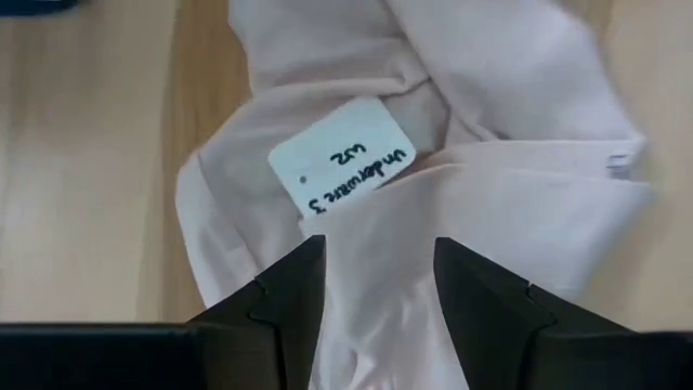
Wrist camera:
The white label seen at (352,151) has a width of 3.3cm.
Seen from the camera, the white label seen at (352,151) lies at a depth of 13.6cm.
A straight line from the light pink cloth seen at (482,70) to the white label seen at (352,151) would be 5.8cm long.
